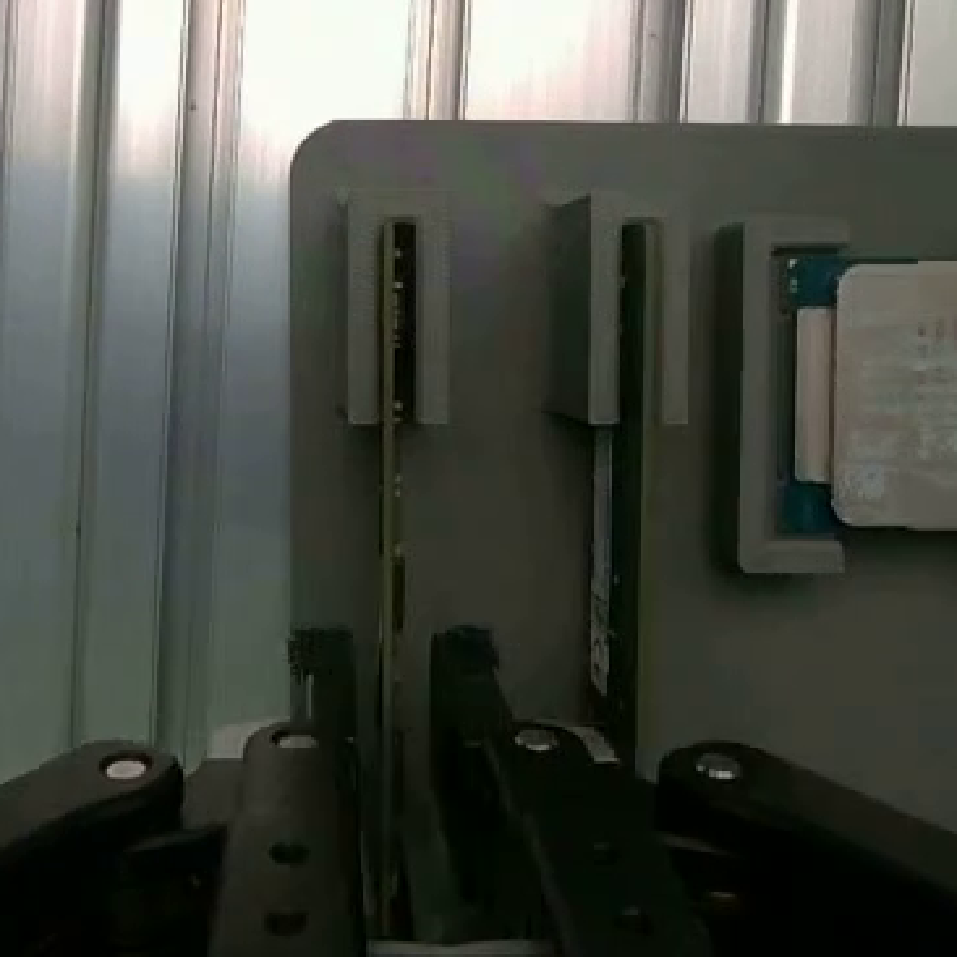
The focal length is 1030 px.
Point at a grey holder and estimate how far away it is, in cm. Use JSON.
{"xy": [882, 709], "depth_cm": 17.8}
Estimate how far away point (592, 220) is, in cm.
15.6
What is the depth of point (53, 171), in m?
0.182
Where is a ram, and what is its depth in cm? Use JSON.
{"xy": [398, 380], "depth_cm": 15.7}
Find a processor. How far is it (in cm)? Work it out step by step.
Location: (947, 398)
Endpoints: (937, 528), (940, 261)
Apparent size = √((940 − 937)² + (528 − 261)²) = 267 px
True size ≈ 4.3 cm
Distance = focal length × true size ÷ apparent size = 1030 × 4.3 ÷ 267 = 16.6 cm
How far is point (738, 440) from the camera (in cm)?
16.8
